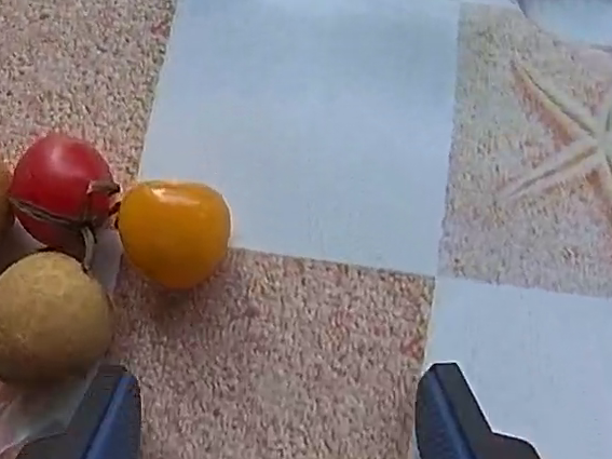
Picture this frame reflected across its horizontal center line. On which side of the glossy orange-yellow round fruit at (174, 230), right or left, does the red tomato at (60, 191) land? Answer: left
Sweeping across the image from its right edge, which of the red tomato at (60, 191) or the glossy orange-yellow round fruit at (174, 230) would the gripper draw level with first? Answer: the glossy orange-yellow round fruit
